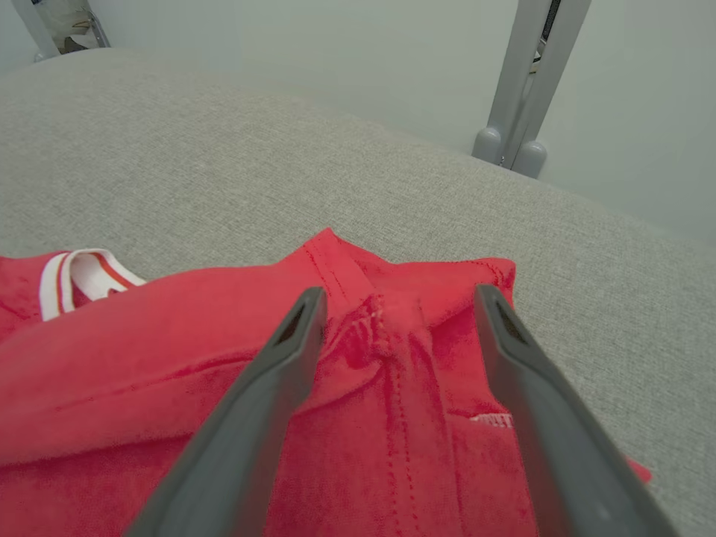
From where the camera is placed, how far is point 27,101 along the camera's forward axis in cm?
33.5

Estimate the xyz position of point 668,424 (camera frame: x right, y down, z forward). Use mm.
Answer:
(138, 70, 151)

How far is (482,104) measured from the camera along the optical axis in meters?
0.526

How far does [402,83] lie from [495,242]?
0.448 meters

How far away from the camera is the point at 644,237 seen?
0.778ft

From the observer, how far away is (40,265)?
0.197 meters

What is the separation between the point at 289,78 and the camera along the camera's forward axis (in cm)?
68.8

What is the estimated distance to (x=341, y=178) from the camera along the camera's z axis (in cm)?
25.7

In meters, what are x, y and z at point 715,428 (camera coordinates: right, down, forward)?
(0.162, 0.073, 0.150)

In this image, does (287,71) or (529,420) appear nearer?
(529,420)

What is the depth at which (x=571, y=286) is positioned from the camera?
0.200 metres

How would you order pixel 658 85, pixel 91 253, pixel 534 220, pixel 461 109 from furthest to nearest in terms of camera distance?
pixel 461 109 → pixel 658 85 → pixel 534 220 → pixel 91 253

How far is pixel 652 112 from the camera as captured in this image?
41.3 cm

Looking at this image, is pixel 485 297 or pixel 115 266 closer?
pixel 485 297

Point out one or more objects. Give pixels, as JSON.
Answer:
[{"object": "puckered seam ridge", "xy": [393, 336]}]

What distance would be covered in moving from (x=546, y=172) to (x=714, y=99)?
0.209m

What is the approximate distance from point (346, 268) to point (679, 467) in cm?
16.6

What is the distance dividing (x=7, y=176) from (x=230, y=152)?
152 millimetres
